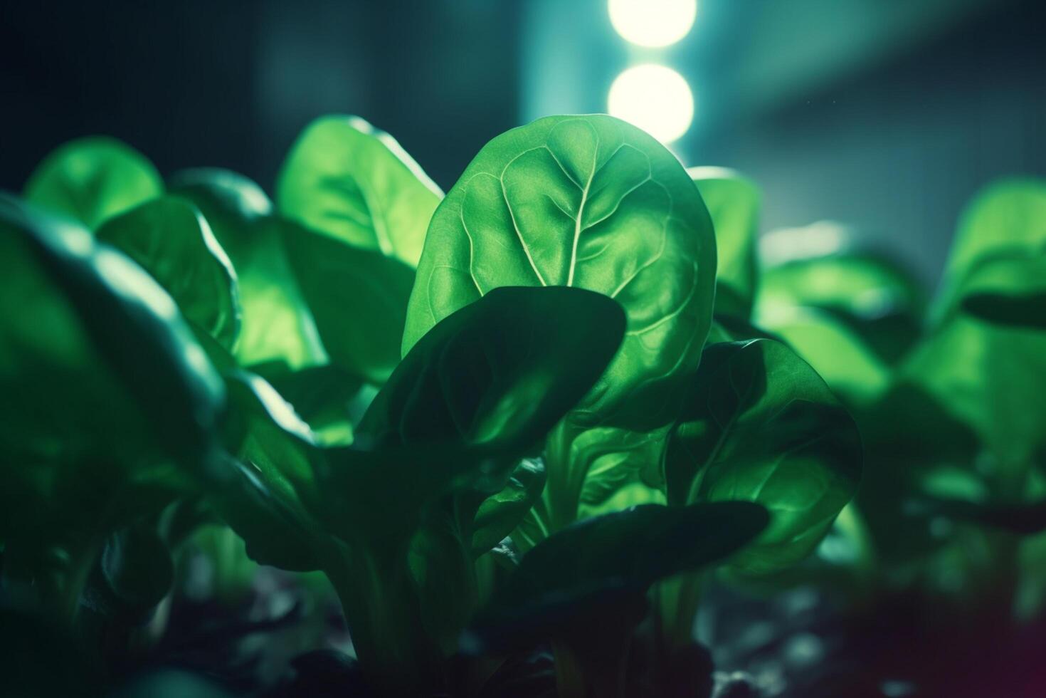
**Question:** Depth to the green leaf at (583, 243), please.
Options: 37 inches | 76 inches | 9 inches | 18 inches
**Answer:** 9 inches

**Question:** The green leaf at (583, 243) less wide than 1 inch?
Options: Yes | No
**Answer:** No

